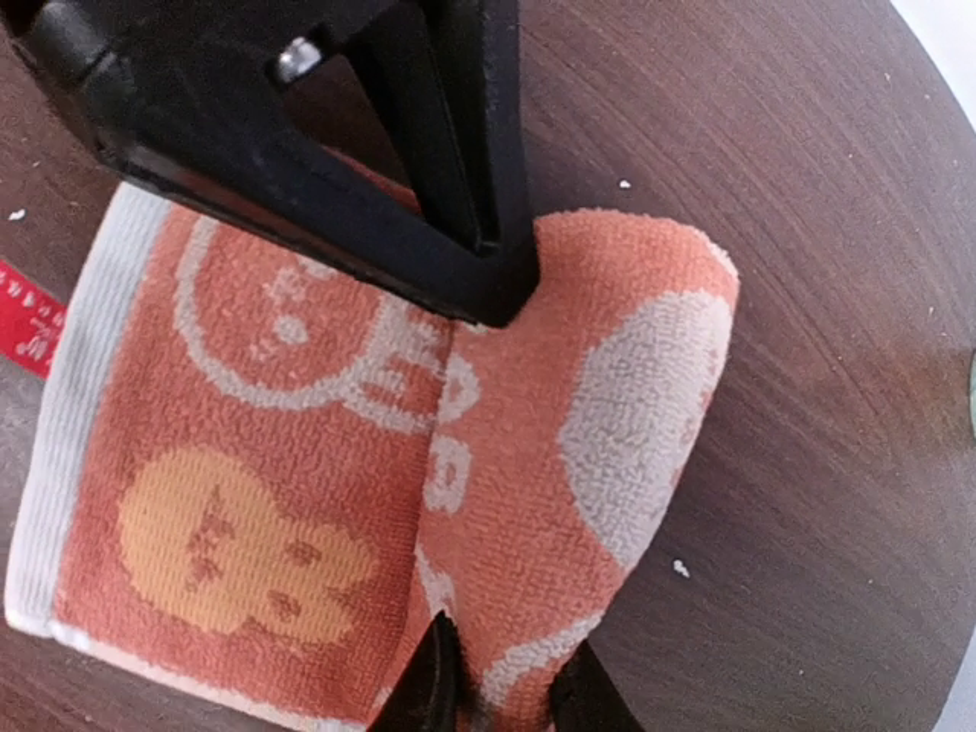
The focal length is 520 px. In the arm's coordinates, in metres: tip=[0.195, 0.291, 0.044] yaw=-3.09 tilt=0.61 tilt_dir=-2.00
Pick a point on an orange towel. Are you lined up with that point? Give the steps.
Orange towel: at (290, 465)
Spot straight below the gripper: (504, 640)
Error right in the picture ≈ -0.041 m
Error up in the picture ≈ 0.034 m
Picture right, in the arm's axes = (cos(yaw), sin(yaw)) = (cos(-3.09), sin(-3.09)) = (-0.999, -0.052)
Picture up, in the arm's axes = (-sin(yaw), cos(yaw)) = (0.052, -0.999)
Move = error right × picture right + error up × picture up = -0.041 × (-0.999, -0.052) + 0.034 × (0.052, -0.999) = (0.043, -0.032) m
New position = tip + move = (0.195, 0.291) + (0.043, -0.032) = (0.238, 0.259) m
Length of the move = √(0.043² + (-0.032)²) = 0.054 m
Lined up (within 0.02 m)? 0.054 ≥ 0.02, so no
